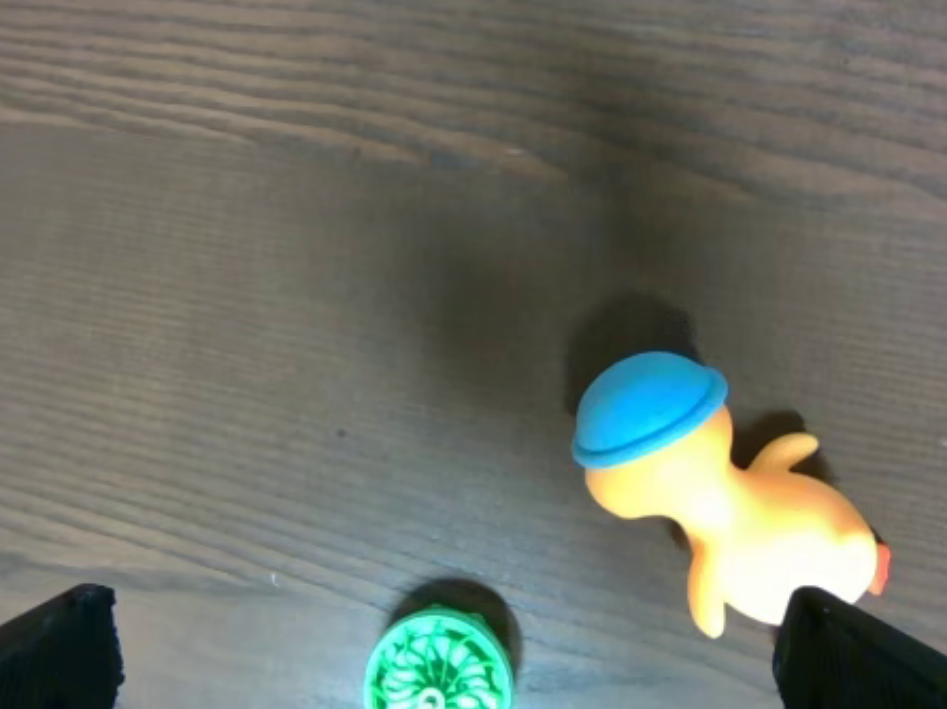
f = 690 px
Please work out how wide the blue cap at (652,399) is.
30 mm

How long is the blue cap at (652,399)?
49 mm

